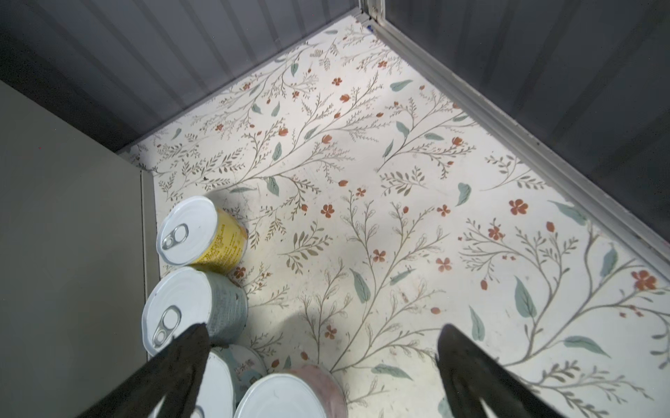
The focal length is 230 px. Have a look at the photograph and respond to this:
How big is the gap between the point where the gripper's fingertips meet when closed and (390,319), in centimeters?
15.6

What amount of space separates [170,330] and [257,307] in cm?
8.2

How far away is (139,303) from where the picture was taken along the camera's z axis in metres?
0.273

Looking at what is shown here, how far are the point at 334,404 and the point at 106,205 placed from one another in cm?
33.4

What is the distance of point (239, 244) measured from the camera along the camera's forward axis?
284 millimetres

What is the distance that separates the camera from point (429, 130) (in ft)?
0.983

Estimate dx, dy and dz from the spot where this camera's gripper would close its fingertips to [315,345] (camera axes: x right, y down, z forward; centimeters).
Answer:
(-0.6, 8.2, 13.9)

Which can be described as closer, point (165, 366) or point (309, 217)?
point (165, 366)

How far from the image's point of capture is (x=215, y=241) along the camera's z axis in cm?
24.8

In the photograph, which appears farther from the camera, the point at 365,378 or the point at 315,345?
the point at 315,345

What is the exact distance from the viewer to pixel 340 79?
380 millimetres

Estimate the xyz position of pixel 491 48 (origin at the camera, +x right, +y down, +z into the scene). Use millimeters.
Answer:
(218, -188, 303)

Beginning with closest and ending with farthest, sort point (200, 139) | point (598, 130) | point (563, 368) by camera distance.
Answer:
1. point (563, 368)
2. point (598, 130)
3. point (200, 139)

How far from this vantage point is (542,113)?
0.282 metres

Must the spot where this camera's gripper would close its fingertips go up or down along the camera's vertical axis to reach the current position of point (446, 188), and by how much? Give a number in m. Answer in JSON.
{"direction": "up", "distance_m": 0.066}

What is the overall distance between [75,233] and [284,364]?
249 millimetres

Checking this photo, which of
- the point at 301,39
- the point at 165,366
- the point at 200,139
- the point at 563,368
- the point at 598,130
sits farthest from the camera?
the point at 301,39

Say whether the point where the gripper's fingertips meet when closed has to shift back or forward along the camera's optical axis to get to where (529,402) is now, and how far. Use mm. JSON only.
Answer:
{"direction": "back", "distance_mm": 37}

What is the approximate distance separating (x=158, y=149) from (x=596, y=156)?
619mm

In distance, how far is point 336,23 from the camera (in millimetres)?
445

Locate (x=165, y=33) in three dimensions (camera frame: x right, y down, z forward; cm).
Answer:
(-26.0, -26.4, 38.8)

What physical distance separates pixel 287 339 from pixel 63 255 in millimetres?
228

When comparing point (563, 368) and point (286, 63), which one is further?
point (286, 63)

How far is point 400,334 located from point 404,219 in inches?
4.27

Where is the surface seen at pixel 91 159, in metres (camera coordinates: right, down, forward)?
(-0.299, -0.053, 0.304)

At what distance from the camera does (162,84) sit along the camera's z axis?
44.0 cm

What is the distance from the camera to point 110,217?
0.290 meters
